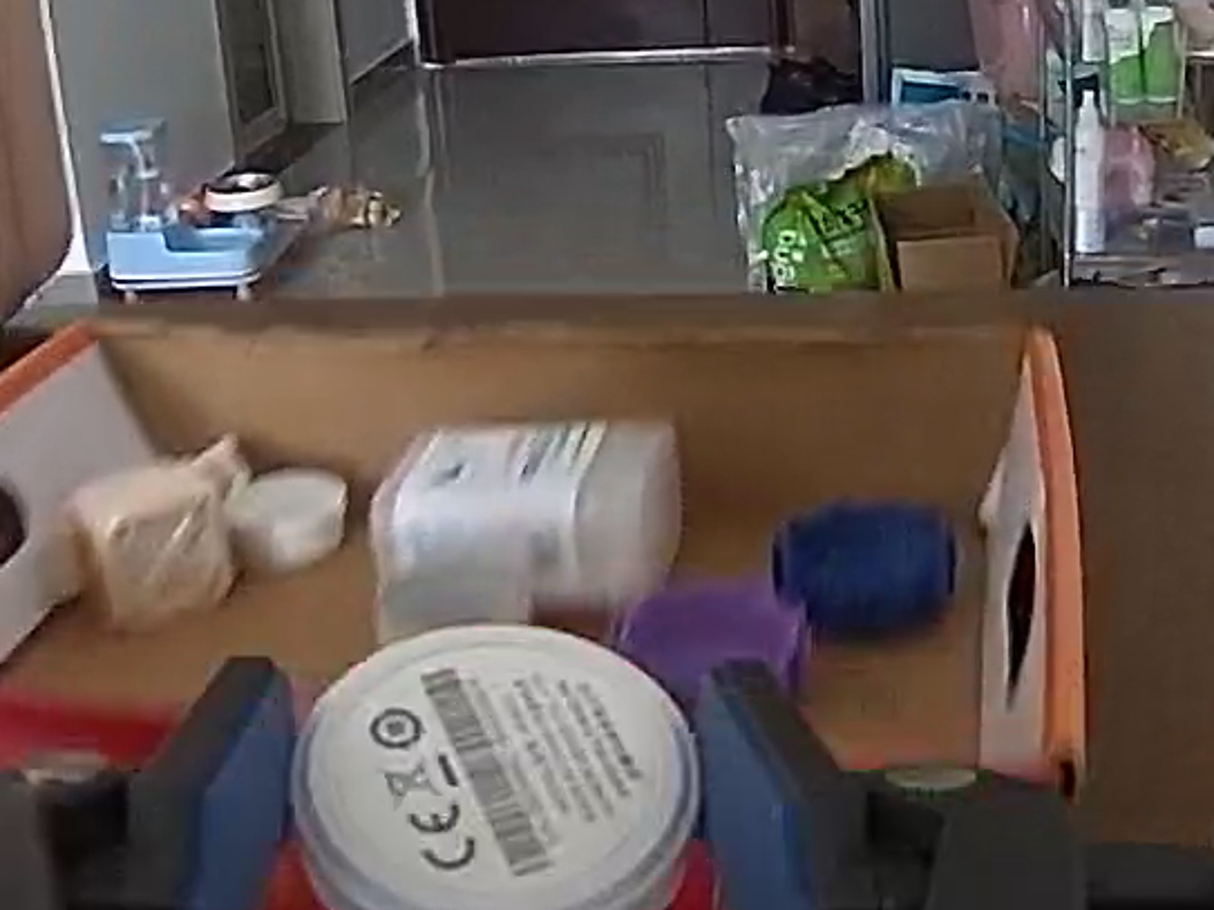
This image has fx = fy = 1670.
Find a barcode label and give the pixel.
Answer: (495, 799)
